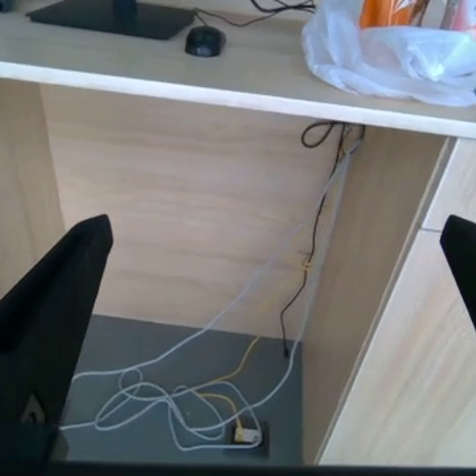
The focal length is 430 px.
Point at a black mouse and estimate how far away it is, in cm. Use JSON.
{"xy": [205, 39], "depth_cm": 57.3}
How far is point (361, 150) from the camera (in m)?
0.86
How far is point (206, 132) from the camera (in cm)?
93.9
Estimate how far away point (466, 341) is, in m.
0.70
